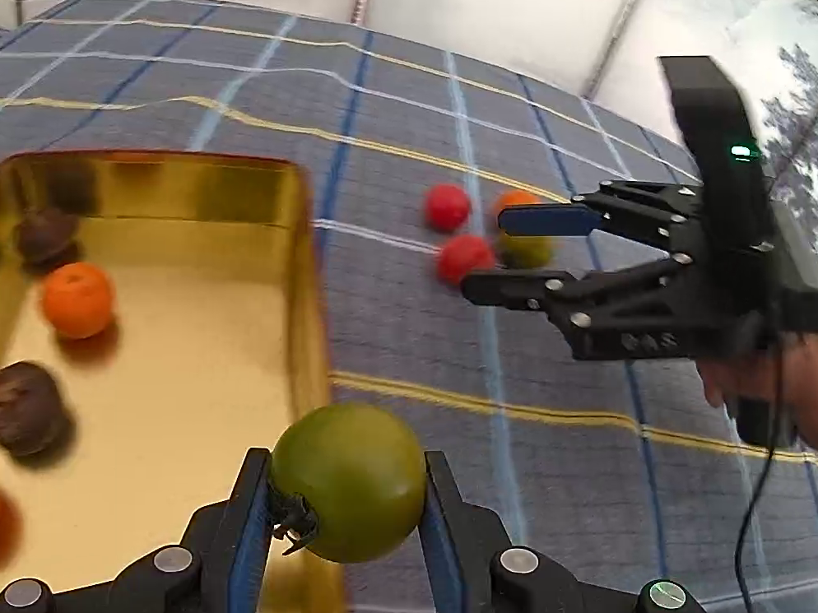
1. If you subtract the horizontal image position of the green fruit at pixel column 351, row 459 from that of the dark brown fruit at pixel column 27, row 419, measured from the left edge, is the result positive?
(a) yes
(b) no
(b) no
2. Suppose a camera move to centre the dark brown fruit at pixel column 27, row 419 is too large. Which side of centre will the dark brown fruit at pixel column 27, row 419 end up on, left or right?
(a) left
(b) right
(b) right
3. To get the green fruit at pixel column 351, row 459 sliding away from the orange fruit at pixel column 73, row 299, which side of it do I hit, right or left, camera view?
(a) left
(b) right
(a) left
4. If the camera focused exactly on the dark brown fruit at pixel column 27, row 419, would the green fruit at pixel column 351, row 459 be blurred because it lies in front of the focus or behind the focus?
(a) in front of the focus
(b) behind the focus
(a) in front of the focus
5. Sorting items by how far they are from the camera, farthest first, does the dark brown fruit at pixel column 27, row 419 come after the green fruit at pixel column 351, row 459?
(a) no
(b) yes
(a) no
